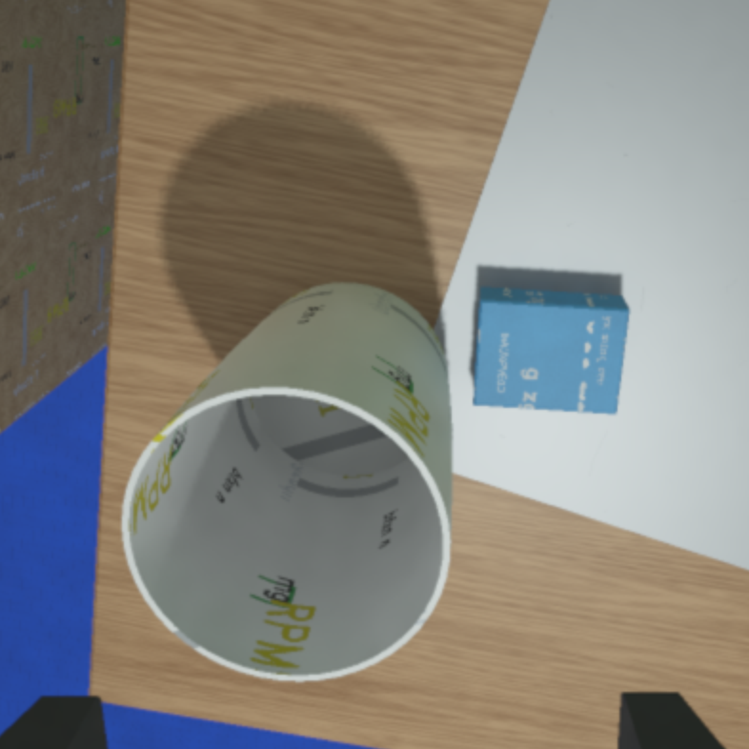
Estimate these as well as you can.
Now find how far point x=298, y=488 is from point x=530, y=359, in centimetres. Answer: roughly 10 centimeters
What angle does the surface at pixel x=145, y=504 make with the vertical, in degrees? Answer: roughly 0 degrees
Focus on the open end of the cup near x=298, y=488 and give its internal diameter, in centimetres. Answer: roughly 8 centimeters
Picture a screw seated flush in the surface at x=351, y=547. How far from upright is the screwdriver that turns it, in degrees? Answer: roughly 88 degrees
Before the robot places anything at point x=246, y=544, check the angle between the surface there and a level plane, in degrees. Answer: roughly 88 degrees
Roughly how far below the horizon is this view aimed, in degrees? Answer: roughly 70 degrees
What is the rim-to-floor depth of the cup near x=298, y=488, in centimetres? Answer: roughly 13 centimeters
